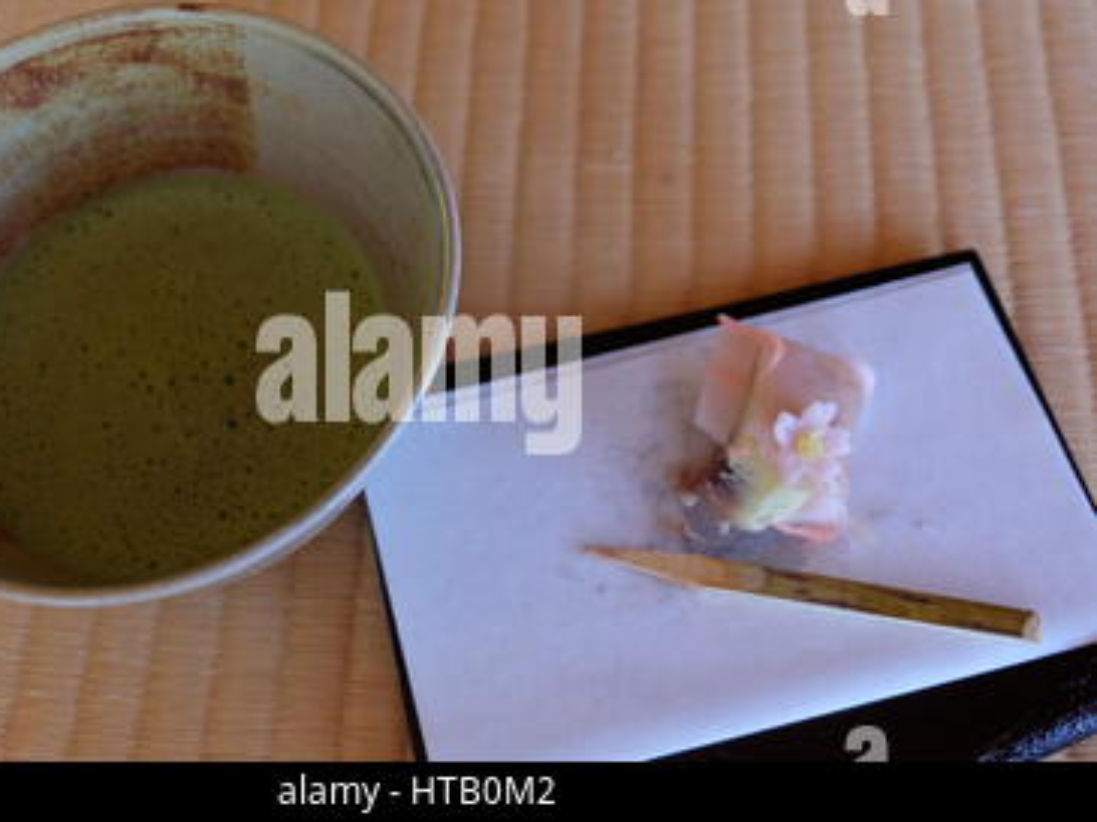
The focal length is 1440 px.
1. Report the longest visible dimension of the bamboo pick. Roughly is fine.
9 centimeters
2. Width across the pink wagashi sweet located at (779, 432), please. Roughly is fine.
4 centimeters
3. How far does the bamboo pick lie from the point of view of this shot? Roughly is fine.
28 centimeters
